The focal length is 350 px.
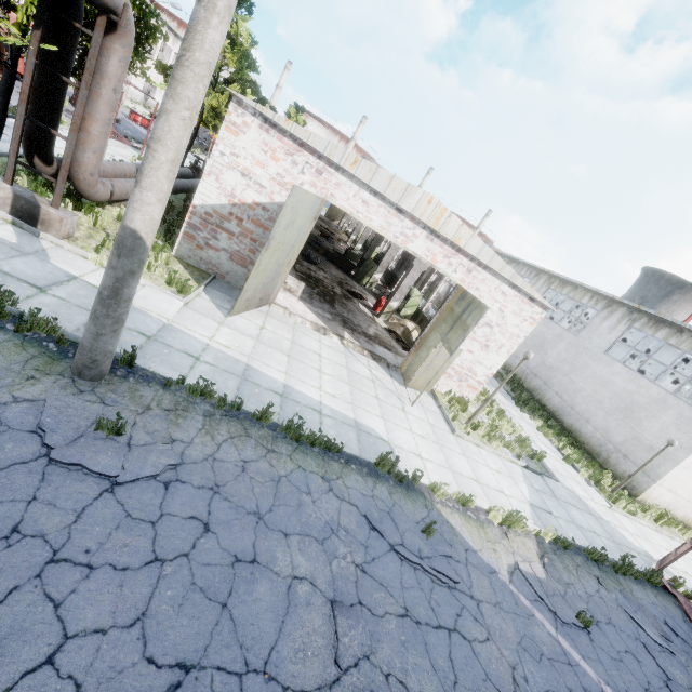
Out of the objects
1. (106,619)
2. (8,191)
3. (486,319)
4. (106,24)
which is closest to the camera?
(106,619)

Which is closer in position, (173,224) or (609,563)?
(609,563)

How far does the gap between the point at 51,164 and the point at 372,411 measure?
33.7ft

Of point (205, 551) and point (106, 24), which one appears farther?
point (106, 24)

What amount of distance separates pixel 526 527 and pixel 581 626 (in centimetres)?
210

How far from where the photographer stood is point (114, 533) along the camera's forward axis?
12.9 feet

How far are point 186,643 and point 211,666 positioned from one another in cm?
33

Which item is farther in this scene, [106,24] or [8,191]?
[8,191]

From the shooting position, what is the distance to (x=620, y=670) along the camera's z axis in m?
6.46

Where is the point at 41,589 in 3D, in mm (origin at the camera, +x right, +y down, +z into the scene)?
(-2844, 2278, 3232)

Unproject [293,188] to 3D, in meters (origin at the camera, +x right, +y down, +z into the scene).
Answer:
(-1.25, -3.76, 8.27)

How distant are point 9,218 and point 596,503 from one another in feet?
66.2

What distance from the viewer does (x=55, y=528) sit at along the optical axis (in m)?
3.67

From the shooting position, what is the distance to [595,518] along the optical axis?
12.0 metres

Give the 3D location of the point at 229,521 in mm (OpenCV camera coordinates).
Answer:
(-1602, 2422, 4770)

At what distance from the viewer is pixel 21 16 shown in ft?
21.9

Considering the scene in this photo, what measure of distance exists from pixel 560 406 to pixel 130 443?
23.8 meters

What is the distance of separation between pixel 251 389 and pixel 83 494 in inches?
145

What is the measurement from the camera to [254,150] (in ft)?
33.3

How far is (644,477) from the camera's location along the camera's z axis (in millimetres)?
16312

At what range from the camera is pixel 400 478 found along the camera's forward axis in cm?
757

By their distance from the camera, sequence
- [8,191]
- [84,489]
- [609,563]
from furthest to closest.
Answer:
[609,563] > [8,191] > [84,489]

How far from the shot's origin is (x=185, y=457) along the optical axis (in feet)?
17.2
